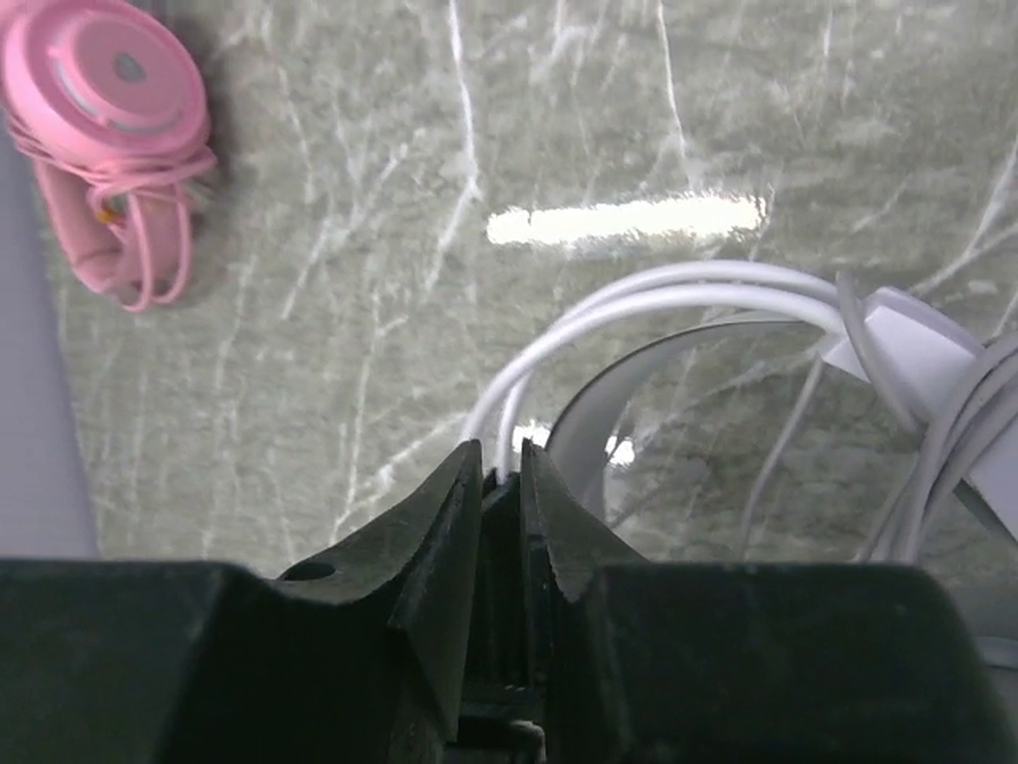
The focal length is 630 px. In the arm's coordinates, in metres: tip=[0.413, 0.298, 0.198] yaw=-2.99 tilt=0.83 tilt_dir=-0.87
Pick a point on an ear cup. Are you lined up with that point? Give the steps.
Ear cup: at (104, 86)
Where the gripper would land if it went straight down: (611, 399)
Gap right in the image ≈ -0.324 m
Gap up in the image ≈ 0.145 m
Image right, in the arm's axes = (cos(yaw), sin(yaw)) = (cos(-2.99), sin(-2.99)) = (-0.989, -0.151)
Image up, in the arm's axes = (-sin(yaw), cos(yaw)) = (0.151, -0.989)
Move = gap right * image right + gap up * image up = -0.324 * (-0.989, -0.151) + 0.145 * (0.151, -0.989) = (0.342, -0.094) m
New position = tip + move = (0.413, 0.298) + (0.342, -0.094) = (0.755, 0.204) m
Length of the move = sqrt(0.342^2 + (-0.094)^2) = 0.355 m
Lined up (within 0.02 m)? 0.355 >= 0.02, so no
